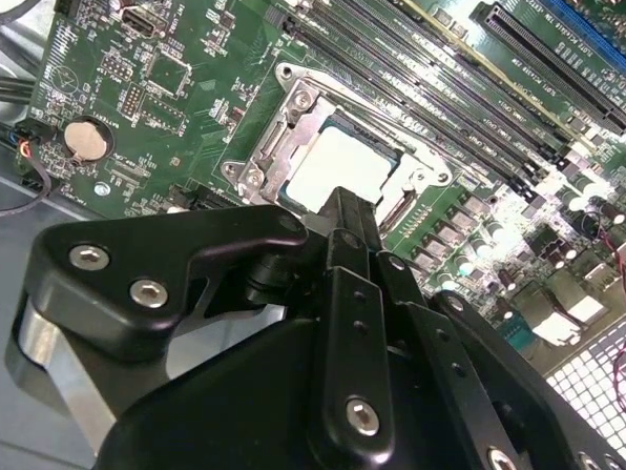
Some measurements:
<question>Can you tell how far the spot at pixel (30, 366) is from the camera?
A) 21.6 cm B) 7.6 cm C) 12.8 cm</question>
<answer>B</answer>
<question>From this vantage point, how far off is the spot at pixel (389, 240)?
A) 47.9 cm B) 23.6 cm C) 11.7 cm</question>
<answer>B</answer>
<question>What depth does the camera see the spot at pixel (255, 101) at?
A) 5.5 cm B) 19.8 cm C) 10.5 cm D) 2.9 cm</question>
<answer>B</answer>
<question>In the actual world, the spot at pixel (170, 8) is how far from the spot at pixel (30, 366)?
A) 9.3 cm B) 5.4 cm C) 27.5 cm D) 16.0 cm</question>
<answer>D</answer>
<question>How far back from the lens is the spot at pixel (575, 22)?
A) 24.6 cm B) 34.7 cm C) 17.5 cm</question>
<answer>C</answer>
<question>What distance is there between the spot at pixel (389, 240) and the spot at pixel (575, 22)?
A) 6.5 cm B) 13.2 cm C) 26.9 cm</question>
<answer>B</answer>
